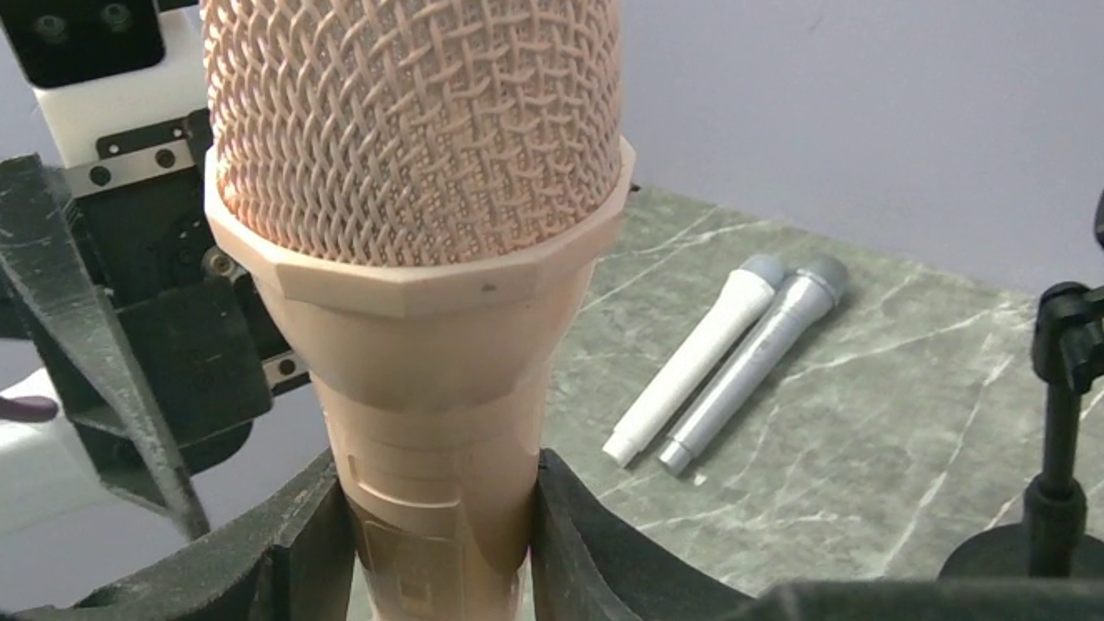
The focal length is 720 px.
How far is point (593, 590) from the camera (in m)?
0.075
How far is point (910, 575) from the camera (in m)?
0.475
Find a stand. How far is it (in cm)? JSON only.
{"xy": [1043, 546], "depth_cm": 35.4}
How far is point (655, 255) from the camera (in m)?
0.787
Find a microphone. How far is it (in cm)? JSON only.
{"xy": [813, 288], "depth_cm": 60.9}
